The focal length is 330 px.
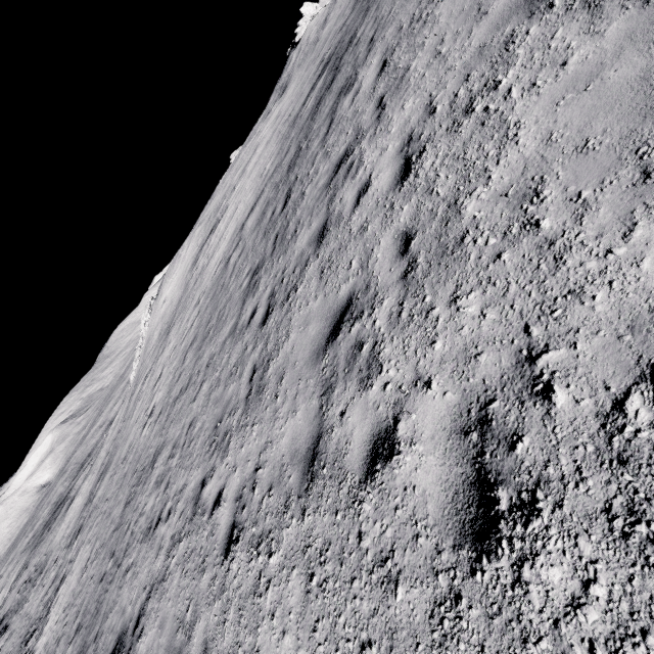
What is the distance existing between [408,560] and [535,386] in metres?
1.56

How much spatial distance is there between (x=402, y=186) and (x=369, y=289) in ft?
5.05

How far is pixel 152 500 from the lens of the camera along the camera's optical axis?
9719 millimetres

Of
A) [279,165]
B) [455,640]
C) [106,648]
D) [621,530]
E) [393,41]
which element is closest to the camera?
[621,530]

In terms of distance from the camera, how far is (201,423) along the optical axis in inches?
330

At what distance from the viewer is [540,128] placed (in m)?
2.87

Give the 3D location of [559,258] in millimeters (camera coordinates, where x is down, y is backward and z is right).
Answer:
(-486, -2305, 1638)

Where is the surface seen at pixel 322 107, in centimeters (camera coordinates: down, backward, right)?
(-717, -1070, -15)

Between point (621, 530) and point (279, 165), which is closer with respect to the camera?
point (621, 530)

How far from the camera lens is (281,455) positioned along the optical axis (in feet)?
14.7

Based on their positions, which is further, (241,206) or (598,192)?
(241,206)

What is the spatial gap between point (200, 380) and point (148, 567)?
186 inches

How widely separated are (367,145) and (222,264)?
11288mm

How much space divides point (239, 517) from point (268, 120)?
3588 centimetres

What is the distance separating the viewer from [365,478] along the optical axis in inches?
120

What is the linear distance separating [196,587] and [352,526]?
12.8 ft

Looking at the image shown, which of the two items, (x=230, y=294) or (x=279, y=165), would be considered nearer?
(x=230, y=294)

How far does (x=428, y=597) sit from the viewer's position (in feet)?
7.19

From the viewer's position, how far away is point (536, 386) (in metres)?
2.12

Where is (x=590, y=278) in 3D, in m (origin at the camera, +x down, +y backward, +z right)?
(-0.31, -2.09, 1.68)

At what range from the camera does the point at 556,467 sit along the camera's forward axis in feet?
6.15

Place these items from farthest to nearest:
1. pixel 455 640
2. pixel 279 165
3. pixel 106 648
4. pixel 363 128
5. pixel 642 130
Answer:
pixel 279 165 > pixel 106 648 > pixel 363 128 > pixel 642 130 > pixel 455 640

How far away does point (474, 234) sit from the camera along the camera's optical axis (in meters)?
3.04
